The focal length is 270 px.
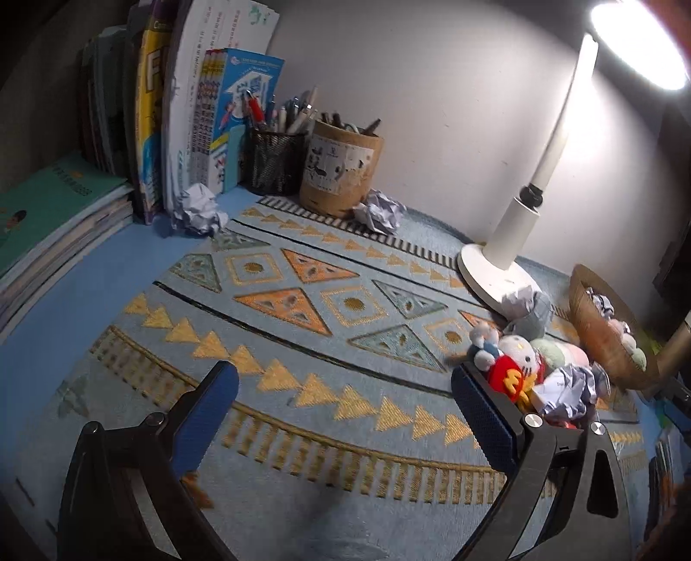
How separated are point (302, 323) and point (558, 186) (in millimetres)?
442

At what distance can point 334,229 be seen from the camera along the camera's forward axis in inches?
13.01

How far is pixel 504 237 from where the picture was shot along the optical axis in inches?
12.40

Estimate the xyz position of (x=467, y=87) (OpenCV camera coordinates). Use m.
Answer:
(0.179, -0.287, 0.267)

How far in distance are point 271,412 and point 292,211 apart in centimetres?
26.6

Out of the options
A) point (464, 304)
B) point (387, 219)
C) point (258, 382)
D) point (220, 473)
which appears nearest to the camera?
point (220, 473)

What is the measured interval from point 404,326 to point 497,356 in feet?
0.287

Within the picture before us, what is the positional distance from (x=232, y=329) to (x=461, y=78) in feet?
1.388

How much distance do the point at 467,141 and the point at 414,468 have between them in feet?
1.324

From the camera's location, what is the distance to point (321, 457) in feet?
0.436

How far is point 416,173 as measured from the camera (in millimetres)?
372

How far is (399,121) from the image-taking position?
329mm

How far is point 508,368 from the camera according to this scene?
17.2 cm

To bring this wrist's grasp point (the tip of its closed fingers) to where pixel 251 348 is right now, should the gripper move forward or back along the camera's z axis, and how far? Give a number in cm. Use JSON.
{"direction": "forward", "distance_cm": 4.8}

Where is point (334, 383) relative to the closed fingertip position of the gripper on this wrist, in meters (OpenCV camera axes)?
(-0.006, 0.031, 0.043)

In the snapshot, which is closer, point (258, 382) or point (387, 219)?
point (258, 382)

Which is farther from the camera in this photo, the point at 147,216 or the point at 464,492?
the point at 147,216

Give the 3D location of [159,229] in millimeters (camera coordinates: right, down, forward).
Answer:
(-213, -68, 251)

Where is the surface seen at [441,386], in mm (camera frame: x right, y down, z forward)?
(78, 78, 191)

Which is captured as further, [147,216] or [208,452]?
[147,216]

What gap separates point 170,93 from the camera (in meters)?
0.171

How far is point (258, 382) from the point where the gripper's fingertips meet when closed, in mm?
69

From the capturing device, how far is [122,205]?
218mm

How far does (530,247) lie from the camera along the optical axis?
1.251 ft

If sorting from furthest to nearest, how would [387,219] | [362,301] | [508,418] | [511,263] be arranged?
[511,263]
[387,219]
[362,301]
[508,418]

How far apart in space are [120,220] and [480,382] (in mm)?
365

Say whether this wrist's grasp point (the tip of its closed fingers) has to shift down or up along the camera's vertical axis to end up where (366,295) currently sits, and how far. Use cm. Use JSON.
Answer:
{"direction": "up", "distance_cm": 2.8}
